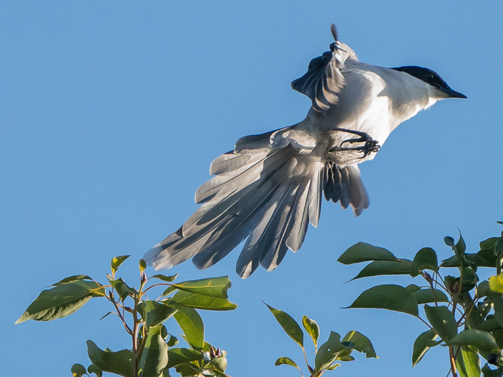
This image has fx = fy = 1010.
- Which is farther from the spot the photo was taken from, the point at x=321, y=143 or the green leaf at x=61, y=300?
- The more distant is the point at x=321, y=143.
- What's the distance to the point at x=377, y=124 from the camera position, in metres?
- Somewhere near 1.358 m.
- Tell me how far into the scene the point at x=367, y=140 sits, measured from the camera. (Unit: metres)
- About 1.334 m from the camera.
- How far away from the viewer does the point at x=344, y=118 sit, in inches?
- The depth is 51.4 in.
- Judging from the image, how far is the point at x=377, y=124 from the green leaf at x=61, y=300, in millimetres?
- roughly 567 mm
